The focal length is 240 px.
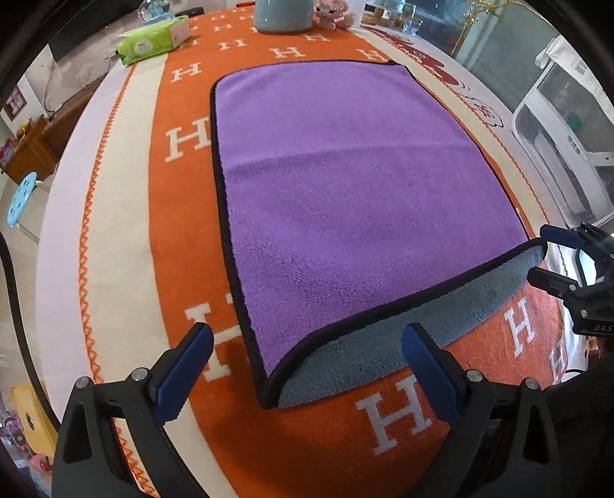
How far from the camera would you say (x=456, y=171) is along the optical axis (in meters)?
0.186

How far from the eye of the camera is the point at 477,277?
13.8cm

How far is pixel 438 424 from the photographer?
11.7 centimetres

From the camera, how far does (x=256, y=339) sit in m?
0.126

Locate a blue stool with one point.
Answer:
(21, 199)

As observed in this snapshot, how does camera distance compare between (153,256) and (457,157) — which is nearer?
(153,256)

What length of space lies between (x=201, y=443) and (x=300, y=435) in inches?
2.50

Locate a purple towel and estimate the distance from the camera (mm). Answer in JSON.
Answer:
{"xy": [345, 191], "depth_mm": 163}

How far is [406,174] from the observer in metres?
0.175

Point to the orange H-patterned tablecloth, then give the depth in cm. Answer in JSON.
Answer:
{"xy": [184, 214], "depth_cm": 15.1}

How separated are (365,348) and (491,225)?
171 mm

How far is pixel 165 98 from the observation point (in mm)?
199

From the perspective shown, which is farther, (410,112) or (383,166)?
(410,112)

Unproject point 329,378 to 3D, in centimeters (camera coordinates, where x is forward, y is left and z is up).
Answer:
(11.1, -1.2, -6.2)

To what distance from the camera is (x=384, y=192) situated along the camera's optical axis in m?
0.166

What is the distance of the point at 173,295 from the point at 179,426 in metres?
0.087

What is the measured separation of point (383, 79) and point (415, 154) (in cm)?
15.0

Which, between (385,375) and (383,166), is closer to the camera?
(385,375)

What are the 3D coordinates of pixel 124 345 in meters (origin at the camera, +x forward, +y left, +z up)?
(0.117, 0.123, -0.058)

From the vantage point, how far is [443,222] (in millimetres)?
163
